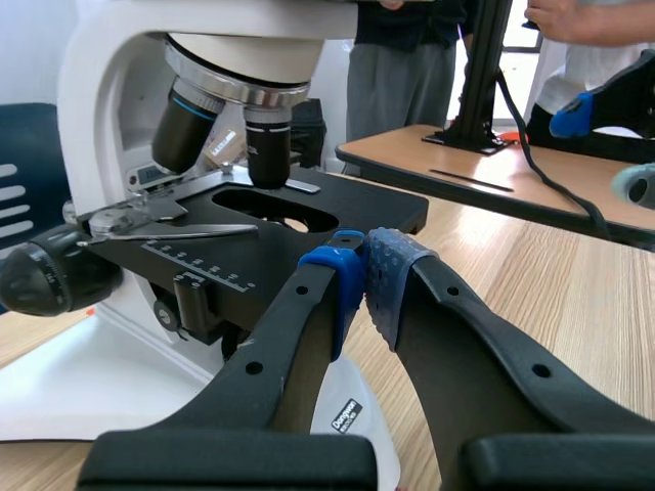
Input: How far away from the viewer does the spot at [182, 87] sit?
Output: 0.171 m
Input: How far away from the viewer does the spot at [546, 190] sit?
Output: 0.781 m
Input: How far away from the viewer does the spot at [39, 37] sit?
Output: 1.481 m
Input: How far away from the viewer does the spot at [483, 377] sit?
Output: 0.077 m
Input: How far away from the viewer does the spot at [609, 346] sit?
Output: 0.398 m
